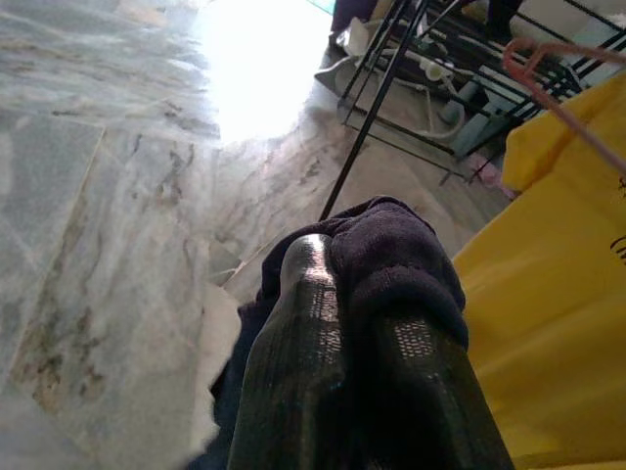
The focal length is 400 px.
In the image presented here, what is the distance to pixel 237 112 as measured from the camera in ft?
4.231

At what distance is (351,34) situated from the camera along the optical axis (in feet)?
4.929

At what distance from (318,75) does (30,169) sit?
3.364 ft

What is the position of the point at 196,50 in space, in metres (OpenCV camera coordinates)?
(-0.432, -0.655, 1.411)

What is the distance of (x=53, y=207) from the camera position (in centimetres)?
84.5

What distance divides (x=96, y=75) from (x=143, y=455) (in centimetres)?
101.4

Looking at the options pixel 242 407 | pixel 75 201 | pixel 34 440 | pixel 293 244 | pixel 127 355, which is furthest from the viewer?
pixel 75 201

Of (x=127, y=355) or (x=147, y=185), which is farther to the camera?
(x=147, y=185)

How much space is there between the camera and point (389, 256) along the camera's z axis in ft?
0.234

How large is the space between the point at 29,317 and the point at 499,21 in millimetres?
1310

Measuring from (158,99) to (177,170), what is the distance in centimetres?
29.4

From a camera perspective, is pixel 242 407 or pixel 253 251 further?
pixel 253 251

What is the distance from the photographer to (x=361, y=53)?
1.477 metres

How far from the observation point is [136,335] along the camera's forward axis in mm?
755

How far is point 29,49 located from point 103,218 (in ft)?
2.014

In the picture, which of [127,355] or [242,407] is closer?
[242,407]

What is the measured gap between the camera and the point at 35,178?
0.870 metres

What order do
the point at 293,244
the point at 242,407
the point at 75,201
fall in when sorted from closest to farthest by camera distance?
1. the point at 242,407
2. the point at 293,244
3. the point at 75,201

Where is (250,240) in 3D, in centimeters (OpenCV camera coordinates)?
(-16.6, 1.6, 99.6)

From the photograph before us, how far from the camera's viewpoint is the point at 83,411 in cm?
65.1

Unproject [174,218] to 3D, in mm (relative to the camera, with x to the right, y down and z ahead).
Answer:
(-340, -36, 946)

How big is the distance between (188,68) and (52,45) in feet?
1.250

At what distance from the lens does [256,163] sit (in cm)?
117.6
